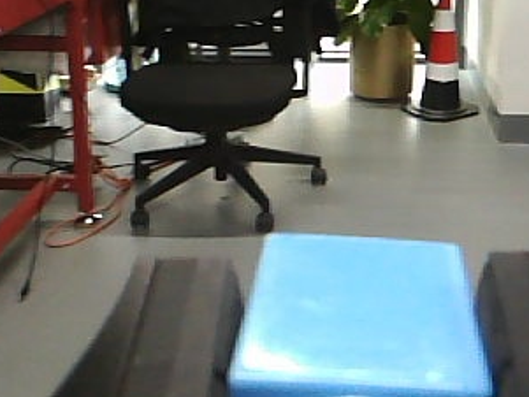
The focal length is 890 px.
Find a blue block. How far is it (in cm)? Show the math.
Position in the image: (361, 383)
Edges: (229, 382), (491, 382)
Size in pixels = 491 - 229 = 262 px
Real size ≈ 2.6 cm
Distance from the camera = focal length × real size / size in pixels = 890 × 2.6 / 262 = 8.8 cm
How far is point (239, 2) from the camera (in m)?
2.734
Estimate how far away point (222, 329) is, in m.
0.093
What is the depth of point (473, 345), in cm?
9.4
